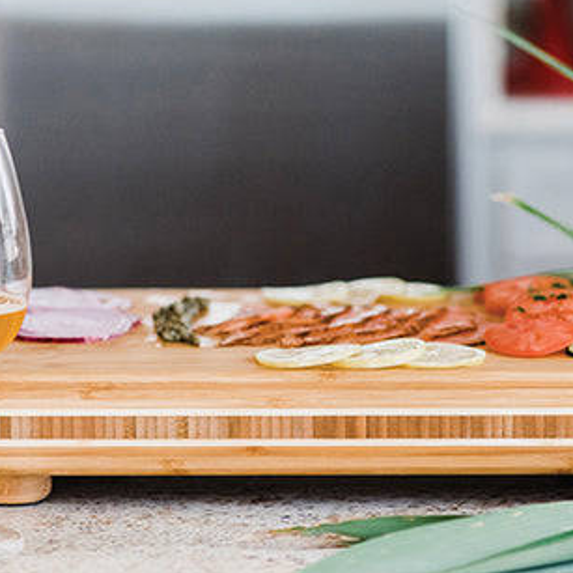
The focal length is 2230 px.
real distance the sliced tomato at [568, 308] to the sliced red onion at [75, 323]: 0.33 m.
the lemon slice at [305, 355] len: 0.07 m.
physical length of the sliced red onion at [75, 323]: 0.08 m.
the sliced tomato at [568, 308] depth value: 1.48 m.
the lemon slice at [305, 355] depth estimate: 1.41 m.
